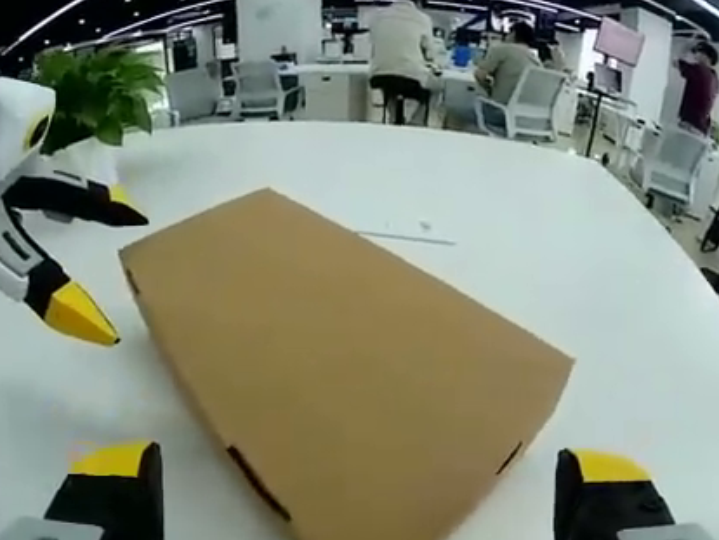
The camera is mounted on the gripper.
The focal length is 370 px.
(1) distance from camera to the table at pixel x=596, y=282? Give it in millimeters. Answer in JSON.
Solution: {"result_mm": 383}
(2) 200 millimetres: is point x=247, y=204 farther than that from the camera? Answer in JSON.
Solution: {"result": true}
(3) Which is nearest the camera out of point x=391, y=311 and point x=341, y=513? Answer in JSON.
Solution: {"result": "point x=341, y=513"}
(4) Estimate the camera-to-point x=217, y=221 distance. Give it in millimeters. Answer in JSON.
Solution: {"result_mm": 284}
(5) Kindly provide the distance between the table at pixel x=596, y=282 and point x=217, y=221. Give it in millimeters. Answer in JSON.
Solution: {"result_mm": 422}
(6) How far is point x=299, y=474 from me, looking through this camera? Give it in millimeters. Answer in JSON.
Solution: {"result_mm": 119}
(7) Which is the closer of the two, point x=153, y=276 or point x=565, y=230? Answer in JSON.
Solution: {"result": "point x=153, y=276"}
